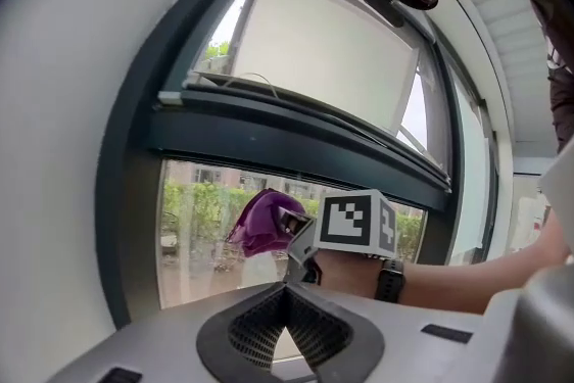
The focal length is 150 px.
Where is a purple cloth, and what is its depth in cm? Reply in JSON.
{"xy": [256, 231], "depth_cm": 27.6}
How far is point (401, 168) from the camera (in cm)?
30.4
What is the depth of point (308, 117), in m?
0.21
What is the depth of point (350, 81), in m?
0.49
